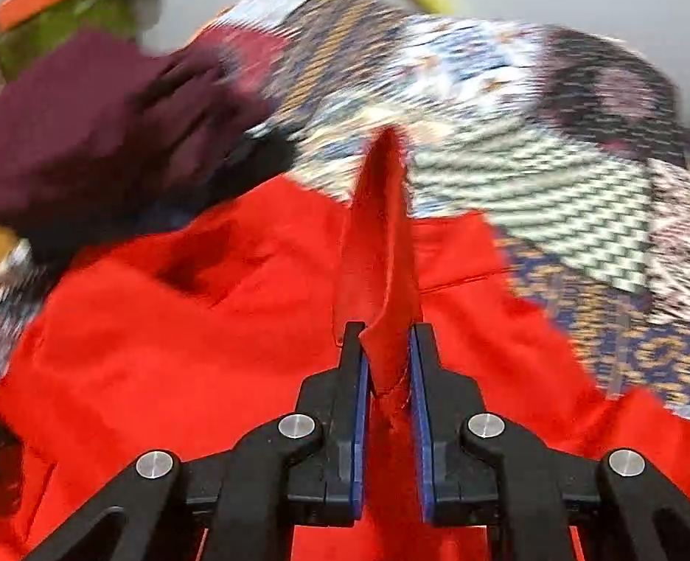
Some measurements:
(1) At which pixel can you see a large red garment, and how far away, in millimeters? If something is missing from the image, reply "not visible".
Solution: (219, 343), 310 mm
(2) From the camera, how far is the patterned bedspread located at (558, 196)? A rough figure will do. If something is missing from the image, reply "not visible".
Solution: 439 mm
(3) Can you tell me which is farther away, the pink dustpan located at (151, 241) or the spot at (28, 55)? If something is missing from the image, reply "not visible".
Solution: not visible
